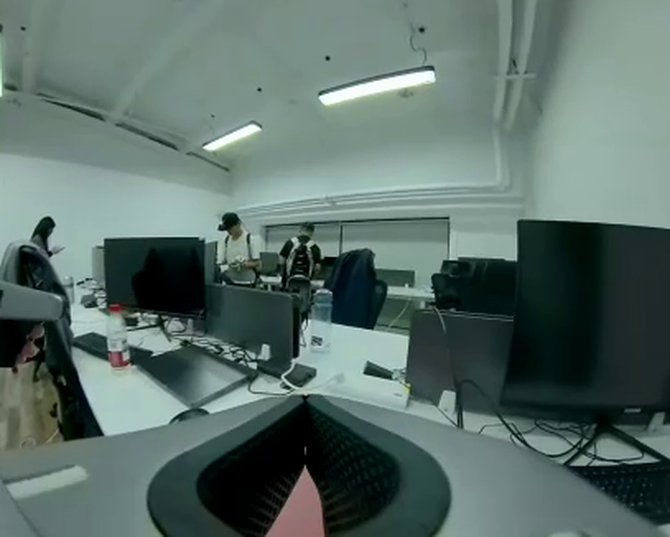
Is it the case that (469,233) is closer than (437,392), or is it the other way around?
(437,392)

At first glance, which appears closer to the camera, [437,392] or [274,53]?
[437,392]

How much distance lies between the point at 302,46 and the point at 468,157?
238.6 cm

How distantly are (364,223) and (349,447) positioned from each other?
4151 millimetres

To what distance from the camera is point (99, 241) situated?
2842 millimetres

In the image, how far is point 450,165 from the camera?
3027 millimetres

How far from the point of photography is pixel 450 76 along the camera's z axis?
236.3cm

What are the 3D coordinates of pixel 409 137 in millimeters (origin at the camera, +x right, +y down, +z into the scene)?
(1077, -1847, 3271)

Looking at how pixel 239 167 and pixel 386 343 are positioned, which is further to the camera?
pixel 239 167

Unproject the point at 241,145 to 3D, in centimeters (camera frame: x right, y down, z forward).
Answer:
(-180.6, -244.6, 438.8)

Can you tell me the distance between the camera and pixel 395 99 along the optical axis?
9.791ft

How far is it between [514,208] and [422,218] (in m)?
1.288

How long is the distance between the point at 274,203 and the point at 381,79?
8.691 feet

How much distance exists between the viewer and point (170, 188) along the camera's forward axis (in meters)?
3.936

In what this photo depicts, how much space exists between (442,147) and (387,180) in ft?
2.842

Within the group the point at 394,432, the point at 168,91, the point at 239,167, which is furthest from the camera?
the point at 239,167

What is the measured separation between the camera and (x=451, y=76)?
92.73 inches

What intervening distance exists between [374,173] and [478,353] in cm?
340.2

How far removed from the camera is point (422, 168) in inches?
126.19

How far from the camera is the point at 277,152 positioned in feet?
14.618

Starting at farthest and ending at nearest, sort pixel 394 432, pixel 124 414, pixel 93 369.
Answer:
pixel 93 369
pixel 124 414
pixel 394 432

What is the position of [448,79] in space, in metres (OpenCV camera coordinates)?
(1.378, -2.192, 2.418)

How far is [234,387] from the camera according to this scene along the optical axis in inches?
24.76
